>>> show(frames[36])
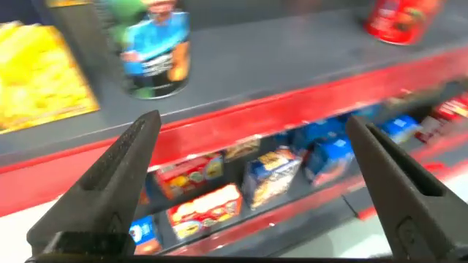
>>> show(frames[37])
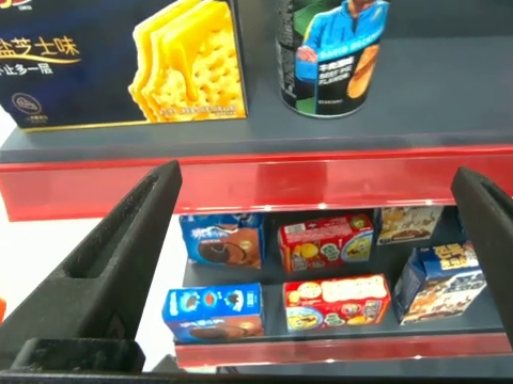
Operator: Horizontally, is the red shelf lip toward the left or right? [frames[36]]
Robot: Left
